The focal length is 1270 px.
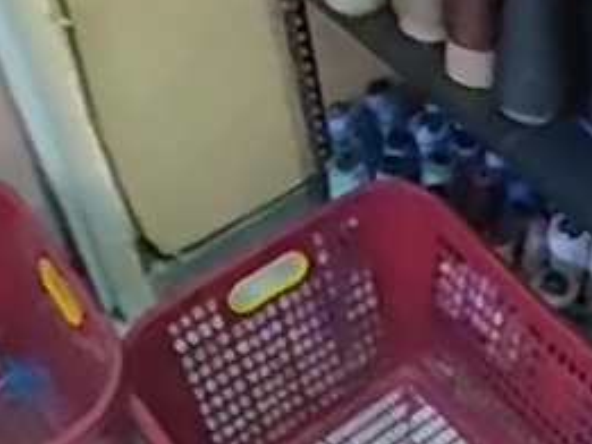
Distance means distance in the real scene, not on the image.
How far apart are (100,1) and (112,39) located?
0.173 feet

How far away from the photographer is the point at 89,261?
1619 mm

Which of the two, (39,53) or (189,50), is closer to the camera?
(39,53)

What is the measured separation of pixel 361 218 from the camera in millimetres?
1458

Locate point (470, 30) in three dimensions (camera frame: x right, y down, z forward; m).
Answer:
(0.161, -0.177, 1.163)

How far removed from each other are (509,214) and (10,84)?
0.574m

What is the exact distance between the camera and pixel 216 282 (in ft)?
4.493

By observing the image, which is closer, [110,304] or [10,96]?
[10,96]

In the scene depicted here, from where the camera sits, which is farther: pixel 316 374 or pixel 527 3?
pixel 316 374

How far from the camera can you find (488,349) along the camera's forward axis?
142.0 centimetres

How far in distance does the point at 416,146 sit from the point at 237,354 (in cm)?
36.6

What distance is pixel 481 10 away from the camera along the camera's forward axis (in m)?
1.148

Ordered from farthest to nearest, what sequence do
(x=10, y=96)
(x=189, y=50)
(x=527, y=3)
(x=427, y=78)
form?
(x=189, y=50) → (x=10, y=96) → (x=427, y=78) → (x=527, y=3)

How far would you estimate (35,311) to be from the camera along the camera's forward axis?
1.601m

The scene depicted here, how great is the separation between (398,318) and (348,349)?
71mm

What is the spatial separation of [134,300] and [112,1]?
0.377m

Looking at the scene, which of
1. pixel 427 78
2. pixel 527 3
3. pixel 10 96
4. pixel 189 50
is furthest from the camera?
pixel 189 50

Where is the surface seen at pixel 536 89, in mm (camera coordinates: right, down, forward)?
(227, -126, 1186)

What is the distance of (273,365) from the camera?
4.860ft

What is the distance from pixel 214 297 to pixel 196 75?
0.378 metres

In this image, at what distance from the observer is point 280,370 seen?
1.491m

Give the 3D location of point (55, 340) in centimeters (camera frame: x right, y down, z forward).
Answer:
(-29.8, 14.9, 161.9)

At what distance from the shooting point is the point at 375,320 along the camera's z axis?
152.6 centimetres
